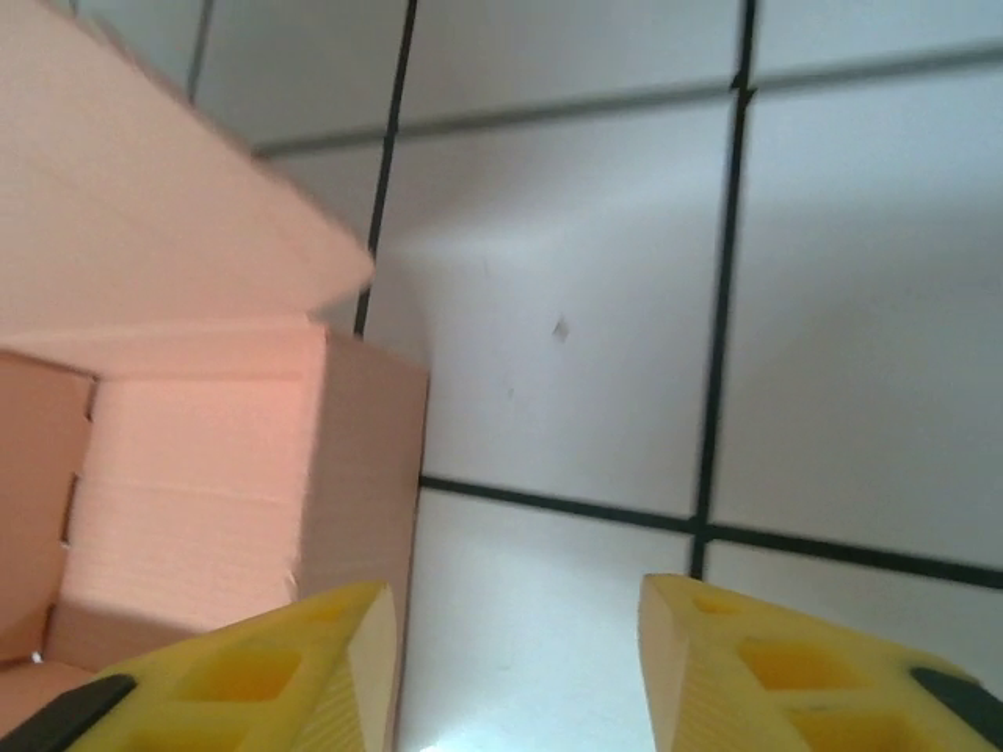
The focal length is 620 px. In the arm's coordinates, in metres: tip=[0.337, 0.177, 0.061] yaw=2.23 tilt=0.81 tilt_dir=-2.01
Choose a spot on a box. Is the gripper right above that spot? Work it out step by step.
Box: pixel (210, 453)
Going straight down, the gripper lands at: (612, 583)
Offset right in the picture ≈ -0.129 m
Offset up in the picture ≈ 0.038 m
Picture right, in the arm's axes = (cos(yaw), sin(yaw)) = (cos(2.23), sin(2.23)) = (-0.612, 0.790)
Picture up, in the arm's axes = (-sin(yaw), cos(yaw)) = (-0.790, -0.612)
Move = offset right · picture right + offset up · picture up = -0.129 · (-0.612, 0.790) + 0.038 · (-0.790, -0.612) = (0.049, -0.125) m
Target = tip + move = (0.337, 0.177) + (0.049, -0.125) = (0.386, 0.052) m
Length of the move = √(0.049² + (-0.125)²) = 0.134 m
Lined up (within 0.02 m)? 0.134 ≥ 0.02, so no
